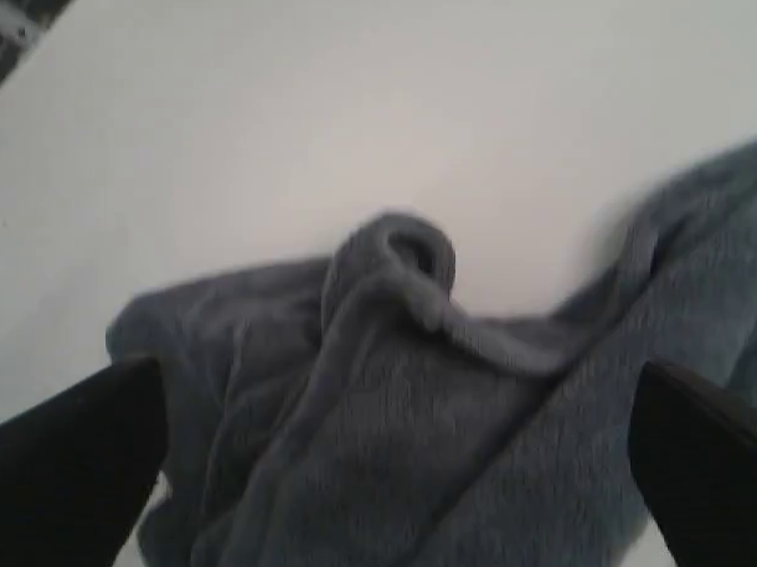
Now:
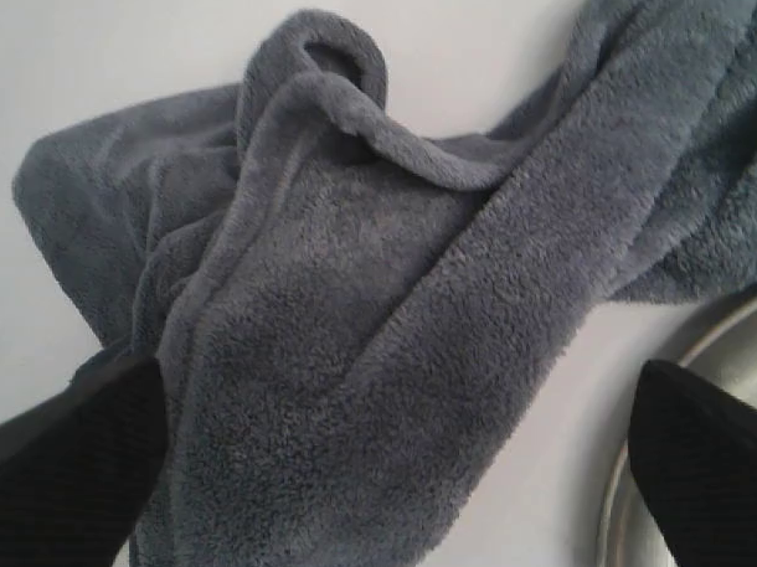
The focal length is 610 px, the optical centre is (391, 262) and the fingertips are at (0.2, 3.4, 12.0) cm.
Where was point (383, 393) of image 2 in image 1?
out of view
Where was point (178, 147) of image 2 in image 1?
[262, 310]
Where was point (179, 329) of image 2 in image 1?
[259, 490]
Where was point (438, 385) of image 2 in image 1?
out of view
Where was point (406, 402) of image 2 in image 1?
out of view
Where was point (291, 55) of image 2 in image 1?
[375, 248]
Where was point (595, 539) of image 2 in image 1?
out of view
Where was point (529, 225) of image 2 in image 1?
[597, 417]
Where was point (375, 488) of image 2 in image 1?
out of view
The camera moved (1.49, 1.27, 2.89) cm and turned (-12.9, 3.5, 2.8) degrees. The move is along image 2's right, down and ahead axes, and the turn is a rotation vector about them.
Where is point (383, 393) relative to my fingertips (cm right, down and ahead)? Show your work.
Match in image 1: out of view, so can't triangulate
Depth ≈ 20.7 cm
Right of the camera = (x - centre x) * depth / focal length = (383 - 391) * 20.7 / 610 = -0.3 cm
Down from the camera = (y - centre y) * depth / focal length = (393 - 262) * 20.7 / 610 = 4.4 cm
Offset = (right, down, depth) - fingertips = (-0.3, 4.4, 20.7) - (0.2, 3.4, 12.0) = (-0.5, 1.0, 8.7) cm
If I closed now, would that point be between the fingertips? no
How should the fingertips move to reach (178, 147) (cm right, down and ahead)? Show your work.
Match in image 1: (262, 310)
Lens distortion: small
Without the rotation = (262, 310) rotated by (12.9, -3.5, -2.8) degrees = (221, 179)
Parallax in x = 221 - 178 = 43 px
Pixels from centre = 221 - 391 = -170 px
Depth = (focal length * move right - pixels from centre * move ahead) / parallax = (610 * 1.49 - (-170) * 2.89) / 43 = (908.9 - (-491.3)) / 43 = 1400.2 / 43 = 32.6 cm
Right of the camera = (x - centre x) * depth / focal length = (178 - 391) * 32.6 / 610 = -11.4 cm
Down from the camera = (y - centre y) * depth / focal length = (147 - 262) * 32.6 / 610 = -6.1 cm
Offset = (right, down, depth) - fingertips = (-11.4, -6.1, 32.6) - (0.2, 3.4, 12.0) = (-11.6, -9.5, 20.6) cm
If I closed now, would that point be between the fingertips? no
